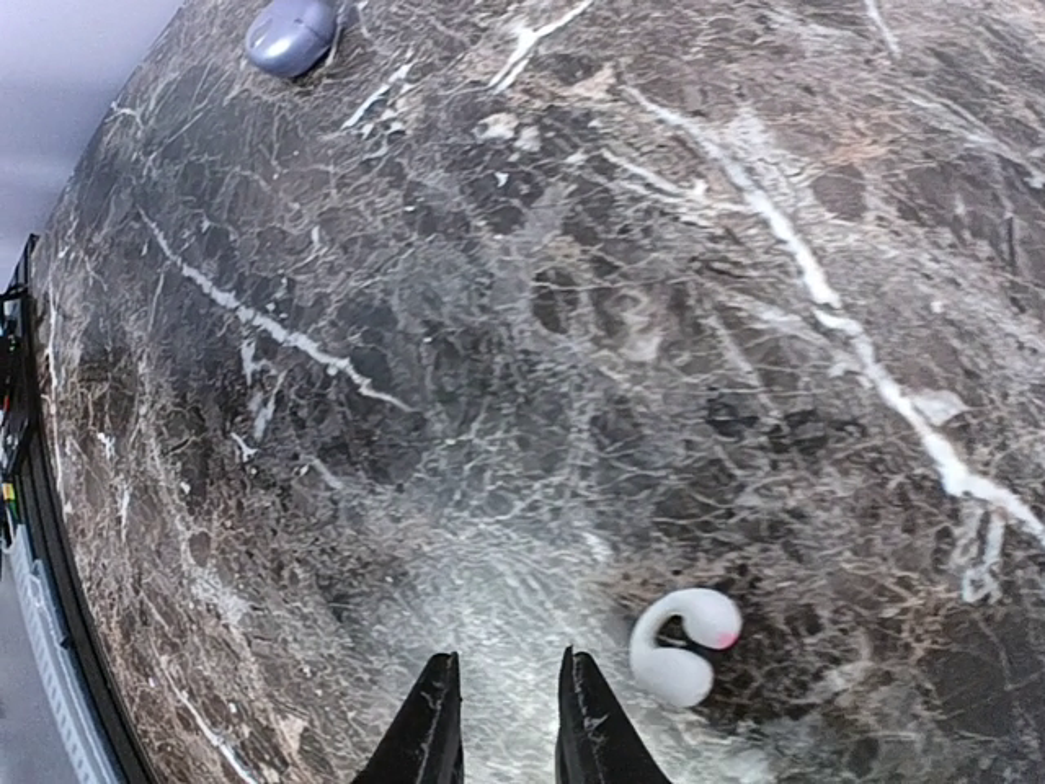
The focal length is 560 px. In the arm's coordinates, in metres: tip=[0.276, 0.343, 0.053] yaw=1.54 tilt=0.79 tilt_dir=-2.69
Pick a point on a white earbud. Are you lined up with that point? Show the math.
White earbud: pixel (673, 673)
Where the gripper would land, going straight down: (581, 636)
Error right in the picture ≈ 0.023 m
Error up in the picture ≈ -0.008 m
Picture right, in the arm's axes = (cos(yaw), sin(yaw)) = (cos(1.54), sin(1.54)) = (0.031, 1.000)
Picture up, in the arm's axes = (-sin(yaw), cos(yaw)) = (-1.000, 0.031)
Move = error right × picture right + error up × picture up = 0.023 × (0.031, 1.000) + (-0.008) × (-1.000, 0.031) = (0.009, 0.023) m
Target = tip + move = (0.276, 0.343) + (0.009, 0.023) = (0.285, 0.366) m
Length of the move = √(0.009² + 0.023²) = 0.025 m
Lined up (within 0.02 m)? 0.025 ≥ 0.02, so no
